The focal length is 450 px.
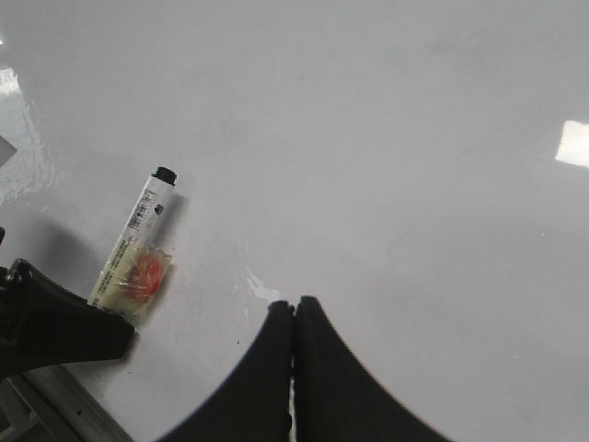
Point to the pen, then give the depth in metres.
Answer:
(147, 210), 0.296 metres

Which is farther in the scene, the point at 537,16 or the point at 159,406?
the point at 159,406

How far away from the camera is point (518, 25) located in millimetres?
241

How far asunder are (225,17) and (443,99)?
189 millimetres

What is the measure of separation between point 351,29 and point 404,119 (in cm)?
7.8

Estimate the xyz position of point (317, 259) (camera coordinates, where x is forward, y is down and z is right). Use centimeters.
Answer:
(25.6, 2.7, 1.1)

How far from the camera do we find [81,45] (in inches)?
16.68

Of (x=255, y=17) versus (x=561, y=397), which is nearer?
(x=561, y=397)

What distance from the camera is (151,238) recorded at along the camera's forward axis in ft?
1.037

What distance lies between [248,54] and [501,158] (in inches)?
7.48

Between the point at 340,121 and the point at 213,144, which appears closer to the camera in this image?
the point at 340,121

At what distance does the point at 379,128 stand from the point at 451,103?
1.59 inches

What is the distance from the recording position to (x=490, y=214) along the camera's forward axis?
220 mm

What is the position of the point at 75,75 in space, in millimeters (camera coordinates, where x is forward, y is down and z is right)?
(415, -124, -204)

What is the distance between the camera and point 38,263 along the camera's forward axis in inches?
14.30

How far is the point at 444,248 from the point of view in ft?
0.738

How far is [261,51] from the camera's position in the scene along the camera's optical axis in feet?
1.049

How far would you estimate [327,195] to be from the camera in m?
0.264
